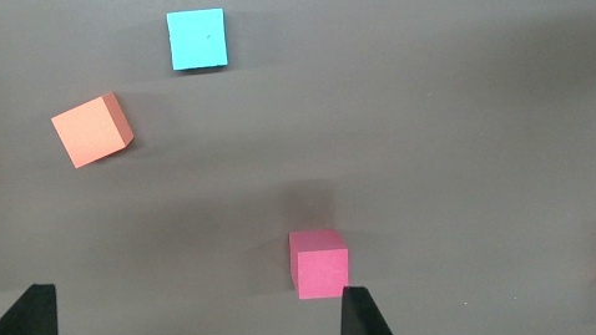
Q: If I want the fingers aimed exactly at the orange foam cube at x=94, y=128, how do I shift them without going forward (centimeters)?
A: 13.6 cm to the left, 1.7 cm up
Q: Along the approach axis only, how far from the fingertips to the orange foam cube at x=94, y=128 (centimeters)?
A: 34.9 cm
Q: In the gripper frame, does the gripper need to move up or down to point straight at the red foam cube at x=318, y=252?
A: down
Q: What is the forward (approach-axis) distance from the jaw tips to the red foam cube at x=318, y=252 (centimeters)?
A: 37.3 cm
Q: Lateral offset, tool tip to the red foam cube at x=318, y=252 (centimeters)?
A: 10.8 cm to the right
